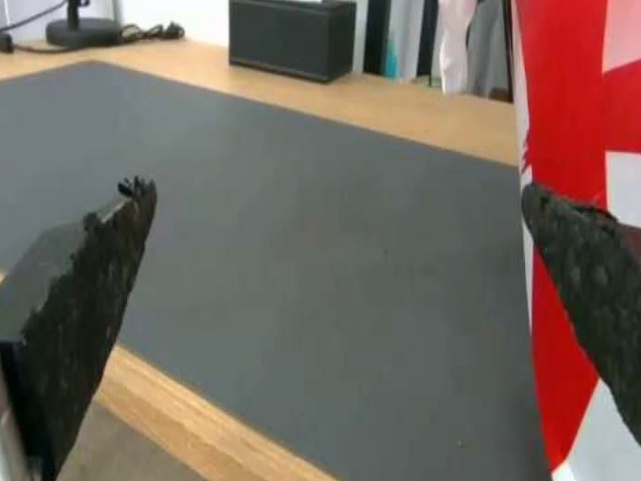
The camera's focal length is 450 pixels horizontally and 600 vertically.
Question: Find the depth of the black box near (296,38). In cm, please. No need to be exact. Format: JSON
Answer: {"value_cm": 76}

